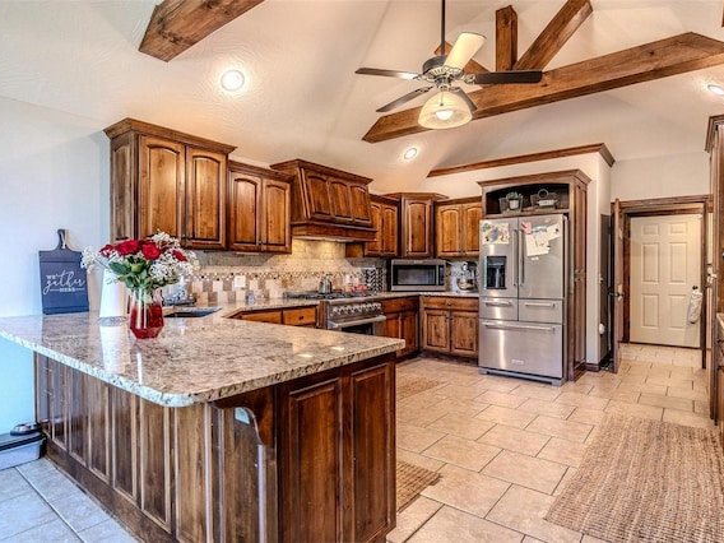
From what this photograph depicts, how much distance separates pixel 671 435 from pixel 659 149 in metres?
3.91

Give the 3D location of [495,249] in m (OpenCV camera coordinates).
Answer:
(1.53, -0.26, 4.79)

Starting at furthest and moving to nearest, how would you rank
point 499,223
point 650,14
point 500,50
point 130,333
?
point 499,223 → point 500,50 → point 650,14 → point 130,333

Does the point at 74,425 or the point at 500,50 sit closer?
the point at 74,425

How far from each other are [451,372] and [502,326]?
0.82m

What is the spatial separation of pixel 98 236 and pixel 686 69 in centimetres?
476

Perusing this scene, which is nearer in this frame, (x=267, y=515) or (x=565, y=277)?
(x=267, y=515)

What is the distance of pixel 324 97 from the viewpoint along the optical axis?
416 cm

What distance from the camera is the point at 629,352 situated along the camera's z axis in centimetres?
611

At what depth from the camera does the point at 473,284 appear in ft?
19.5

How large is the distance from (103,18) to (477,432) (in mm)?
3786

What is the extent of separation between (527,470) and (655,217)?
226 inches

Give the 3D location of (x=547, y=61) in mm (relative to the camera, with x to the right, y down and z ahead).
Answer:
(1665, -1879, 3723)

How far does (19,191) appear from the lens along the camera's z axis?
9.78ft

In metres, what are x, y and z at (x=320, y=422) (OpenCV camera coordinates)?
(-0.15, 0.55, 1.54)

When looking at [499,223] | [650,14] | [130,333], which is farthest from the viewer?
[499,223]

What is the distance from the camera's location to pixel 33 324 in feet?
8.20

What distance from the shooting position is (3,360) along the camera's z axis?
2964mm

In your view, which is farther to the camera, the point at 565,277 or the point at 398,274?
the point at 398,274

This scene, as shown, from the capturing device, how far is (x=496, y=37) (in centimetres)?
385

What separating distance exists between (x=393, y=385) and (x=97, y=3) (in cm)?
285

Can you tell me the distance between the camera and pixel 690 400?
384cm

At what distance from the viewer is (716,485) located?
7.63 feet
